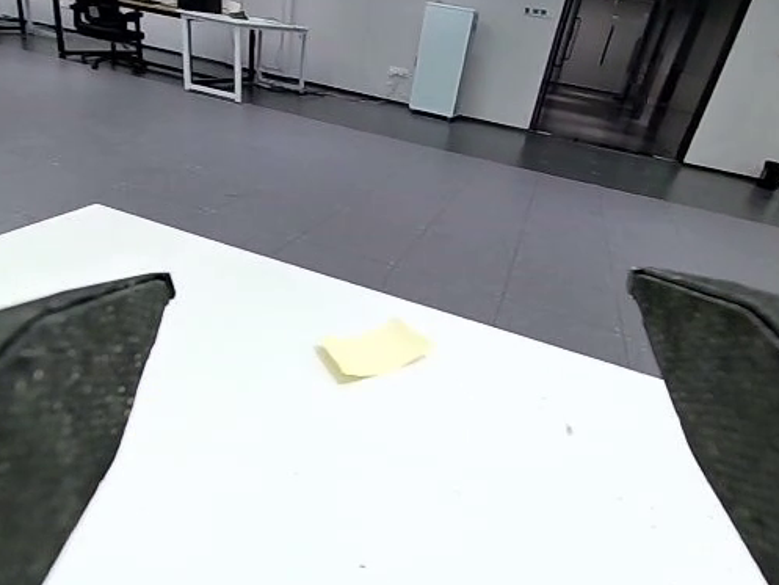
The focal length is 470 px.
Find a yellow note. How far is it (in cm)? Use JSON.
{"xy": [375, 348], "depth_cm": 40.9}
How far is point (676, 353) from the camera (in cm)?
8.4
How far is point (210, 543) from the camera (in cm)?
24.6
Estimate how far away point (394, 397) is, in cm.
36.6
